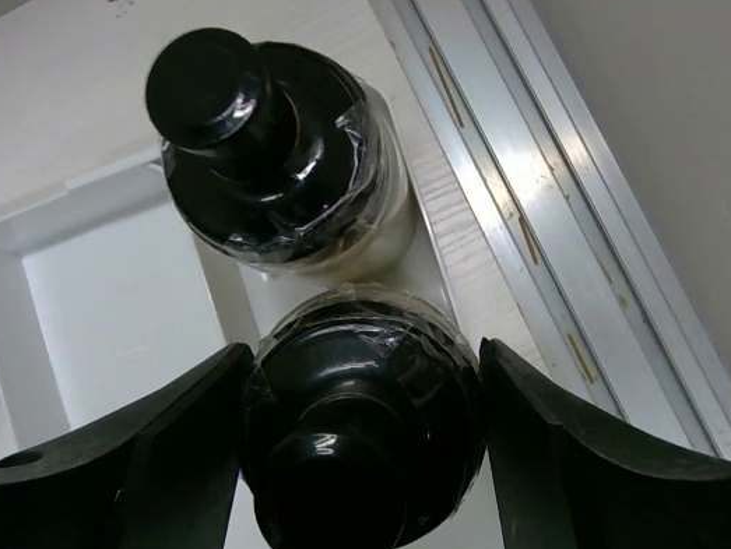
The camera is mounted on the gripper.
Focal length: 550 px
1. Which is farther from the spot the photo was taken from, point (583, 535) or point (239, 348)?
Point (239, 348).
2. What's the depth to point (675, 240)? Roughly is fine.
9 in.
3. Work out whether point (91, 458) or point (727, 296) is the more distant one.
Point (727, 296).
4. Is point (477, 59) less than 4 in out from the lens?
Nope.
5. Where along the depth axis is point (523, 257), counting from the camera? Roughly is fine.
10 in.
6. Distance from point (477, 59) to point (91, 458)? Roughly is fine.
9 in.
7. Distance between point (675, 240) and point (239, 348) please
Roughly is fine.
8 in.
